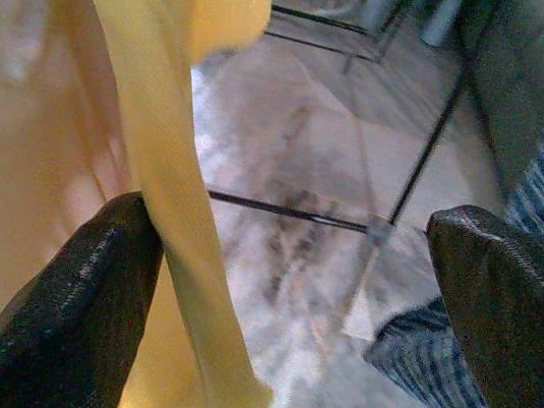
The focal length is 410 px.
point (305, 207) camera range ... 935 mm
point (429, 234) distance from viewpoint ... 103 mm
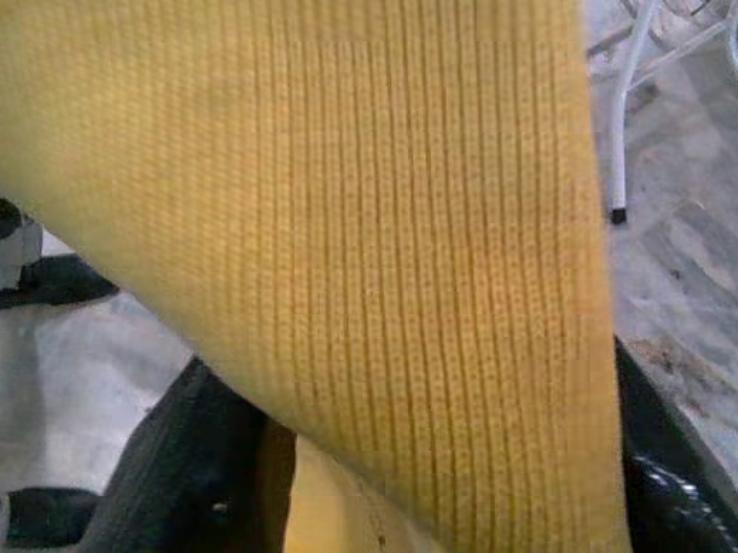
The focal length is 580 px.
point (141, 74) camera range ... 64 mm
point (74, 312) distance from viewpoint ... 775 mm
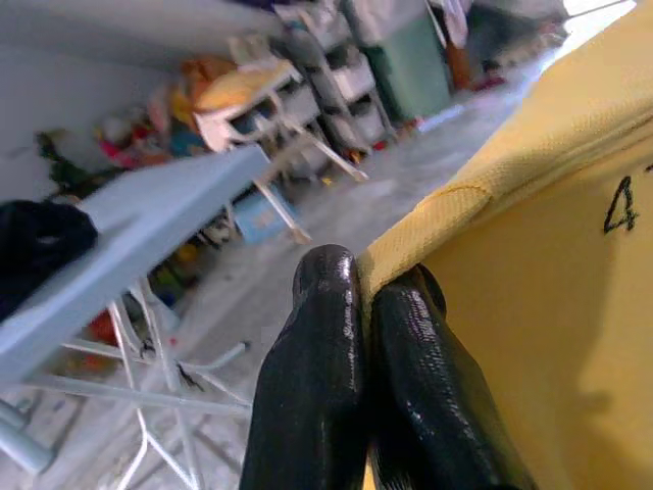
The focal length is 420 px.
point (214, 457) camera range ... 1090 mm
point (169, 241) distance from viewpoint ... 629 mm
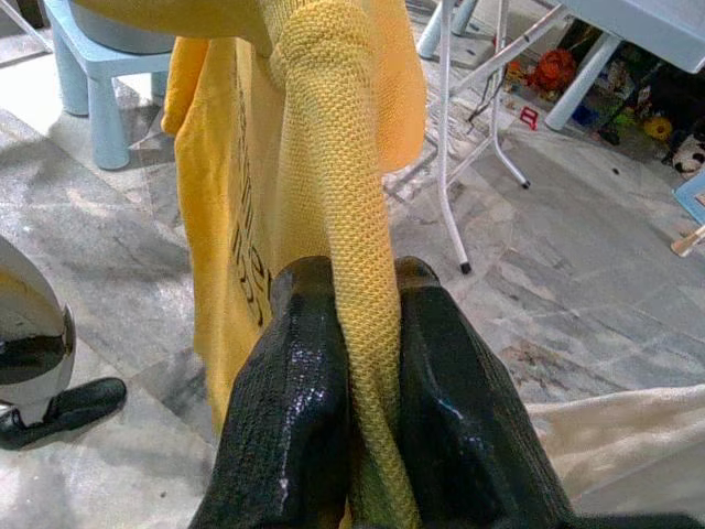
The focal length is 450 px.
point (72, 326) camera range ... 498 mm
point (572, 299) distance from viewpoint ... 1255 mm
